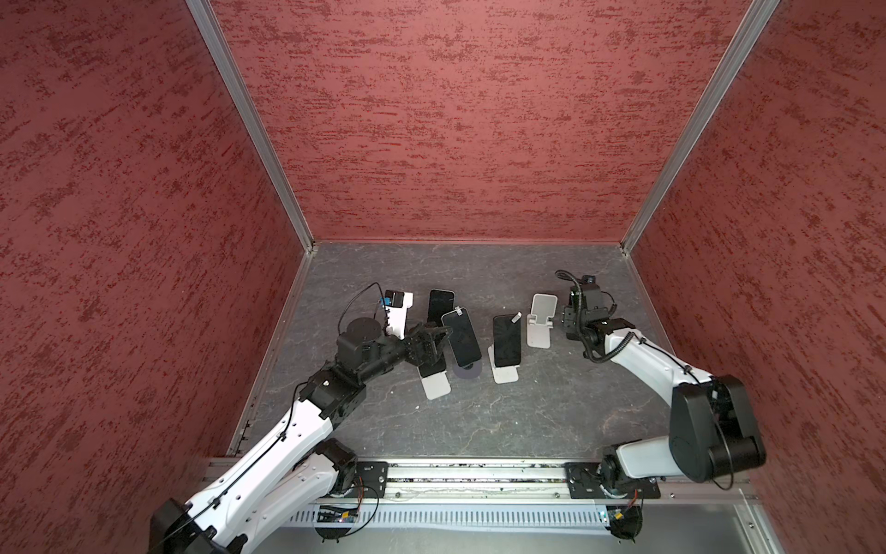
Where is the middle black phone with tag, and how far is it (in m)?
(506, 330), 0.887 m
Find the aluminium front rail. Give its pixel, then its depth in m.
(410, 478), 0.767 m
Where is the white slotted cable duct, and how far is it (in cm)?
(371, 518), 70.3 cm
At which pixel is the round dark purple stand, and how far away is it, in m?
(470, 371), 0.926 m
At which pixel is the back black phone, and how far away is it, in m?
(440, 301), 0.945 m
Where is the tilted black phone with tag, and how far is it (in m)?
(460, 328), 0.852 m
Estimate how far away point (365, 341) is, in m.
0.54
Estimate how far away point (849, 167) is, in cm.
57.1
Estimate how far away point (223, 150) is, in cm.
81.4
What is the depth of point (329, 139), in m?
0.96
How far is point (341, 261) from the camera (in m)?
1.18
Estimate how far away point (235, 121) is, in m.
0.86
